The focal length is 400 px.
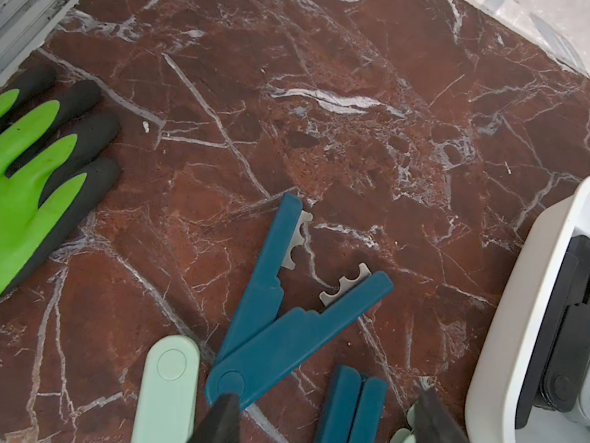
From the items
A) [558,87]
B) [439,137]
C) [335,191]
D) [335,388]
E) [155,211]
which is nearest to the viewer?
[335,388]

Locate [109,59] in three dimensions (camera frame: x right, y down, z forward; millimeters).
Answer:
(-144, -119, 316)

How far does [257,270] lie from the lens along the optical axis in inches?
11.09

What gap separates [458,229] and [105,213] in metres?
0.280

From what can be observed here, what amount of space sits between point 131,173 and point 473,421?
29.4cm

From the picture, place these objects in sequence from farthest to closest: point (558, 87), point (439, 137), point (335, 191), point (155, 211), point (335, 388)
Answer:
1. point (558, 87)
2. point (439, 137)
3. point (335, 191)
4. point (155, 211)
5. point (335, 388)

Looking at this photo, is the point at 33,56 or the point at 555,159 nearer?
the point at 33,56

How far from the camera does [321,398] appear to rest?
0.955 ft

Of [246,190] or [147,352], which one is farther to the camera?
[246,190]

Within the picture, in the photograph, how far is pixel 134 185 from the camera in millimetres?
299

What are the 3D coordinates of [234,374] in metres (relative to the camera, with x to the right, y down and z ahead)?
(-0.036, 0.088, 0.258)

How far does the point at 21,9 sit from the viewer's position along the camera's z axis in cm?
35.6

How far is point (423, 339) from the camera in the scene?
0.313 metres

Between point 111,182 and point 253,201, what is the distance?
9.9cm

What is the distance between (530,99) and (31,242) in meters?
0.449

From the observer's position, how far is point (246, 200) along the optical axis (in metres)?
0.312

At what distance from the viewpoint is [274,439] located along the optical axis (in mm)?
280

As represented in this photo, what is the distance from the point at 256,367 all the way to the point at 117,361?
90 millimetres

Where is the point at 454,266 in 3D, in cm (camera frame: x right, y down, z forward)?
(13.5, 3.5, 33.2)

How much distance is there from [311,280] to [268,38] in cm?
20.2

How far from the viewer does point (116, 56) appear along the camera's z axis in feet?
1.045

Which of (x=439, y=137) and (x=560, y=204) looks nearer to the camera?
(x=560, y=204)

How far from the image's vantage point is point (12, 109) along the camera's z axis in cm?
27.4
